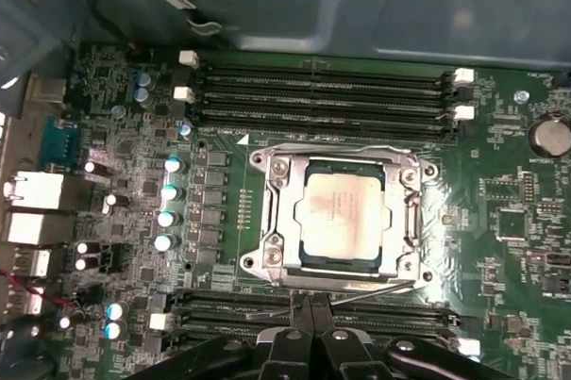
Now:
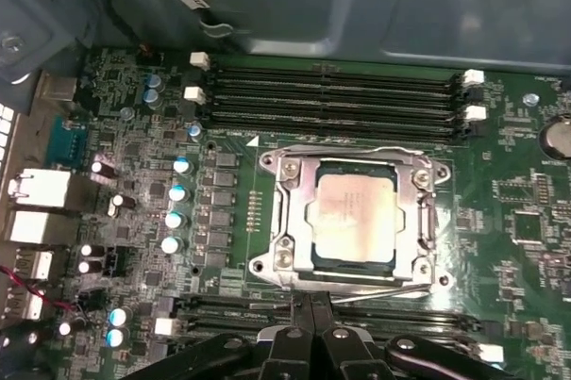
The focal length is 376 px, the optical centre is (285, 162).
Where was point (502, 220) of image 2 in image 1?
[487, 217]
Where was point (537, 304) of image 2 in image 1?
[517, 298]
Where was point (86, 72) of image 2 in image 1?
[76, 70]
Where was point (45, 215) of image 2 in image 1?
[41, 216]
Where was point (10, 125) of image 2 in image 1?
[2, 130]
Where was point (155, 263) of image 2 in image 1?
[149, 259]
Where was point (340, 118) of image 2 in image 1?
[329, 116]
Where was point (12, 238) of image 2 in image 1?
[10, 239]
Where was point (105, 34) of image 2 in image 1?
[92, 33]
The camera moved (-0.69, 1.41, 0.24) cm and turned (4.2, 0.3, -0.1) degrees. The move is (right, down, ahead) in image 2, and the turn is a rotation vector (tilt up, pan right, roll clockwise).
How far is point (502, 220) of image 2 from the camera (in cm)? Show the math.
Match in image 1: (487, 217)
Lens distortion: small
Corrected for the turn = (487, 217) rotated by (-4.2, -0.3, 0.1) degrees = (487, 246)
Disparity in y = 246 - 220 = 26 px
Pixels from centre = 246 - 162 = 84 px
Depth = (focal length × move down - pixels from centre × move ahead) / disparity = (376 × 1.41 - 84 × 0.24) / 26 = (530.16 - 20.16) / 26 = 510 / 26 = 19.6 cm
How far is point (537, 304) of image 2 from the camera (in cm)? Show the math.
Match in image 1: (517, 298)
Lens distortion: small
Corrected for the turn = (517, 298) rotated by (-4.2, -0.3, 0.1) degrees = (521, 330)
Disparity in y = 330 - 304 = 26 px
Pixels from centre = 330 - 162 = 168 px
Depth = (focal length × move down - pixels from centre × move ahead) / disparity = (376 × 1.41 - 168 × 0.24) / 26 = (530.16 - 40.32) / 26 = 489.84 / 26 = 18.8 cm
